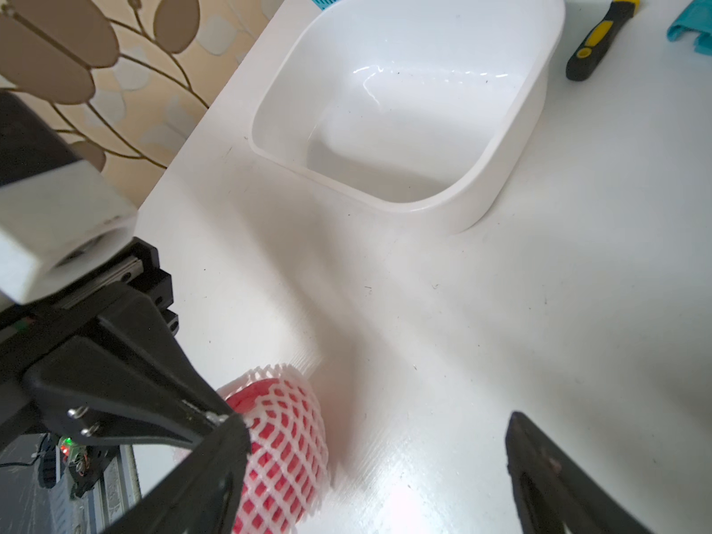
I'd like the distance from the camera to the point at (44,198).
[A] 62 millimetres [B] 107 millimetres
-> B
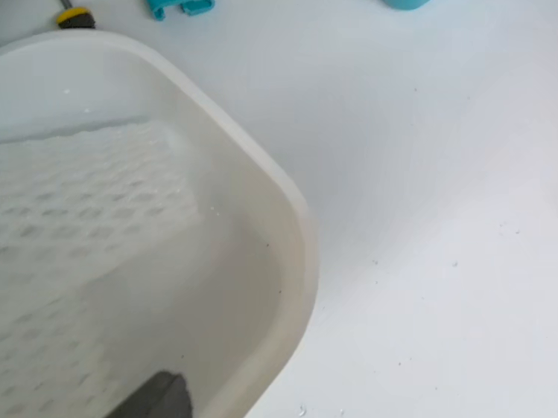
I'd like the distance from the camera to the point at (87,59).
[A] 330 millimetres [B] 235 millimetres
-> B
